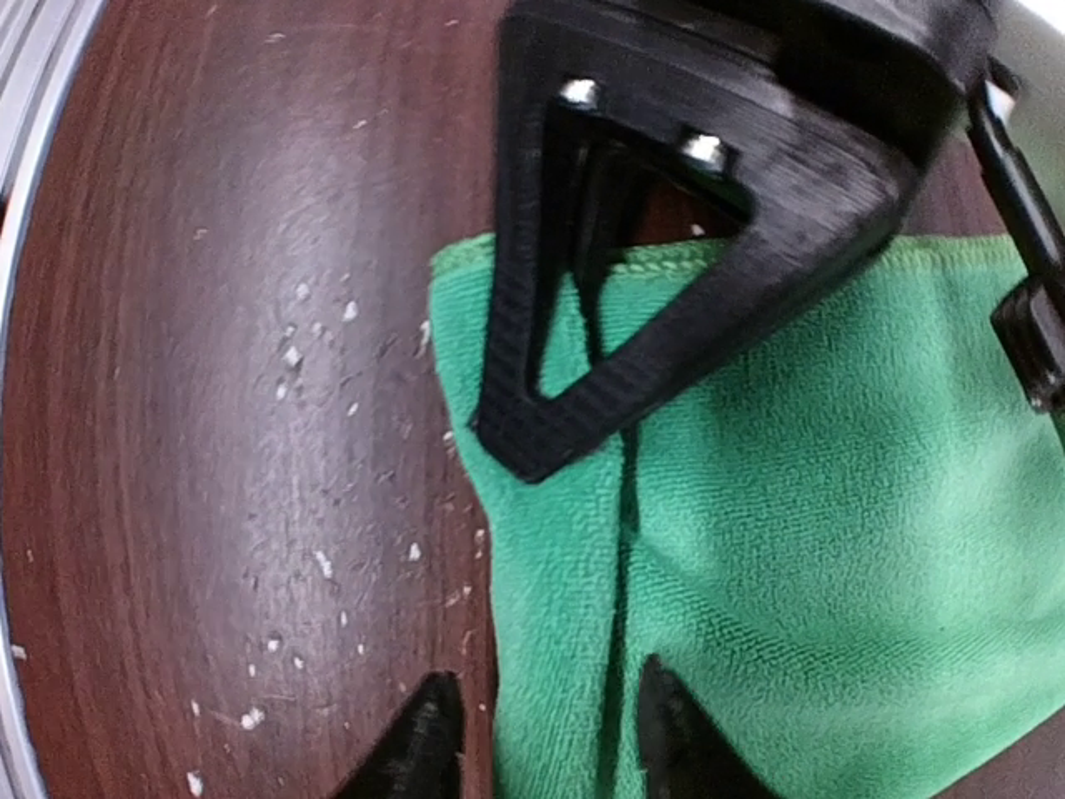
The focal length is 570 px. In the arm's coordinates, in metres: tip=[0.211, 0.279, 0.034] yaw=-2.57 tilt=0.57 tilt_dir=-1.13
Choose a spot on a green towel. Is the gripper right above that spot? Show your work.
Green towel: pixel (837, 548)
Where the gripper would land: (548, 694)
Error right in the image ≈ 0.065 m
Error up in the image ≈ 0.023 m
Image right, in the arm's axes = (cos(yaw), sin(yaw)) = (cos(-2.57), sin(-2.57)) = (-0.841, -0.541)
Image up, in the arm's axes = (-sin(yaw), cos(yaw)) = (0.541, -0.841)
Move = error right × image right + error up × image up = 0.065 × (-0.841, -0.541) + 0.023 × (0.541, -0.841) = (-0.042, -0.055) m
Target = tip + move = (0.211, 0.279) + (-0.042, -0.055) = (0.169, 0.224) m
Length of the move = √((-0.042)² + (-0.055)²) = 0.069 m
Lined up (within 0.02 m)? 0.069 ≥ 0.02, so no
